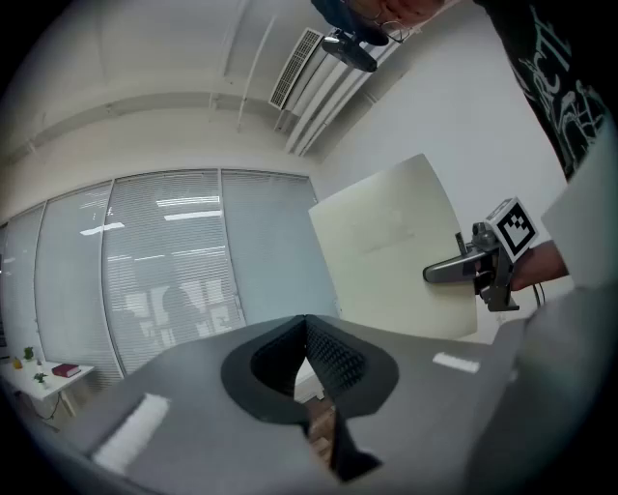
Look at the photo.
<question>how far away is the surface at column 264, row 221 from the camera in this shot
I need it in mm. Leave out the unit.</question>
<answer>1361</answer>
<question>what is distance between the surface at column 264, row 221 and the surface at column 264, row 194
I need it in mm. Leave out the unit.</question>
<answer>337</answer>
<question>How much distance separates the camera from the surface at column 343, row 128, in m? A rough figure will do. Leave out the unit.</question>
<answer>1.76</answer>
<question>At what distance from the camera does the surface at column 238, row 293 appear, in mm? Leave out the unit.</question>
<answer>1031</answer>
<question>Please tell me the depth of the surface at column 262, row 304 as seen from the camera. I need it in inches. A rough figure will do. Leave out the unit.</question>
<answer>43</answer>
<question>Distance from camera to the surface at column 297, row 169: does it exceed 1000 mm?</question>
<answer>yes</answer>
